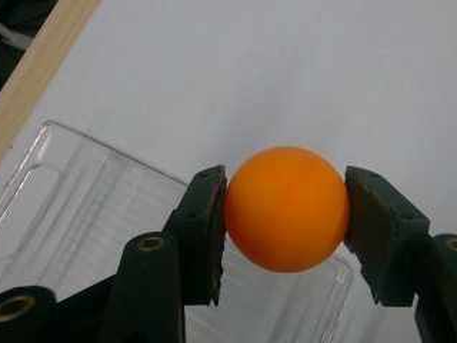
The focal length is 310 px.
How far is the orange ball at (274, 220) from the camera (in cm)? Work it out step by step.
True size ≈ 3.4 cm
Edge pixels: (242, 252), (330, 165)
Size in pixels = √((330 − 242)² + (252 − 165)²) = 124 px
Depth = focal length × true size ÷ size in pixels = 310 × 3.4 ÷ 124 = 8.5 cm
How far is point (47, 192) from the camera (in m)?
0.33
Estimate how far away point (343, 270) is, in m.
0.25
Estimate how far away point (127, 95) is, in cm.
33.5
